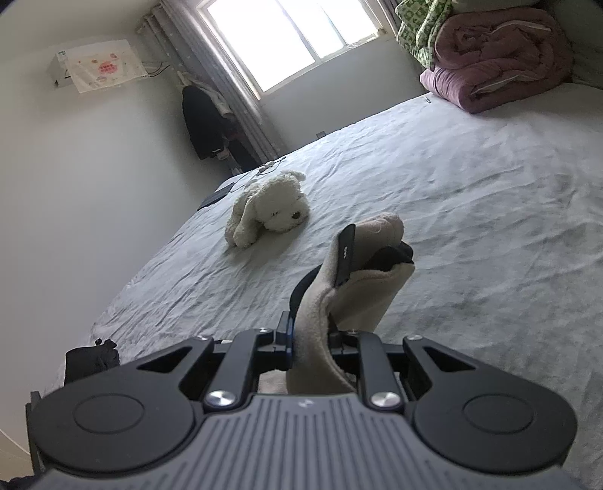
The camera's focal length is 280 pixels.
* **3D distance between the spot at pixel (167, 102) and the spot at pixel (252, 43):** 100.8 centimetres
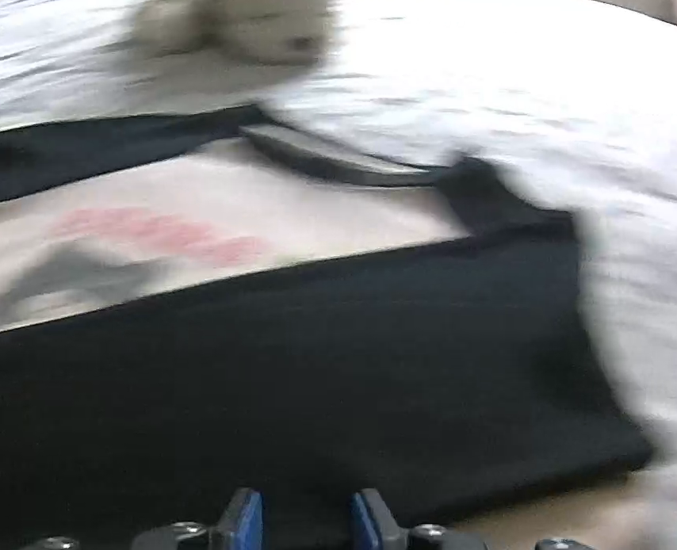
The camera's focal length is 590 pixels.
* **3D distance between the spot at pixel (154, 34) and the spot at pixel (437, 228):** 42.7 centimetres
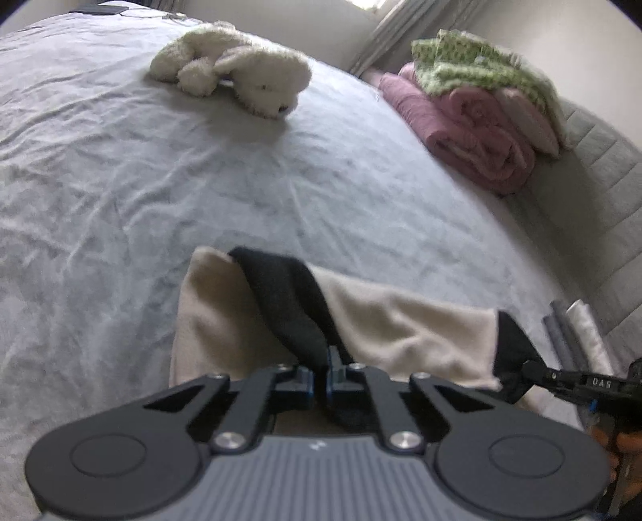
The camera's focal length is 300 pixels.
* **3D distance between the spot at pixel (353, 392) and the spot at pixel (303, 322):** 6.8 centimetres
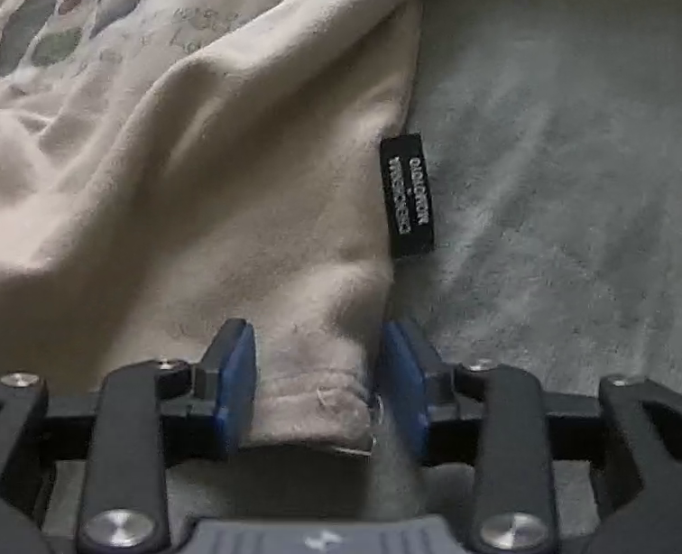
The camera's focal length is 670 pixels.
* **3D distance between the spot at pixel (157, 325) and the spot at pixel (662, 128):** 14.7 centimetres
